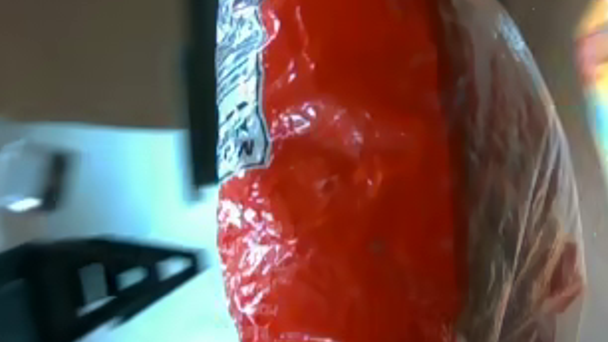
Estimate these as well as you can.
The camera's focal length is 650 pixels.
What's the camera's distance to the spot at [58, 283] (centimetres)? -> Approximately 38.5 cm
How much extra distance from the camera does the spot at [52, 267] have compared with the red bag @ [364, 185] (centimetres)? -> Approximately 31.1 cm
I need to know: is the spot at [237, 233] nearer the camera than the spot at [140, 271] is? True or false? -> True
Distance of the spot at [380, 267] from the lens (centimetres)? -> Approximately 7.0 cm
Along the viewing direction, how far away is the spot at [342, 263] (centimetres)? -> Approximately 7.1 cm
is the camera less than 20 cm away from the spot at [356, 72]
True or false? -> True
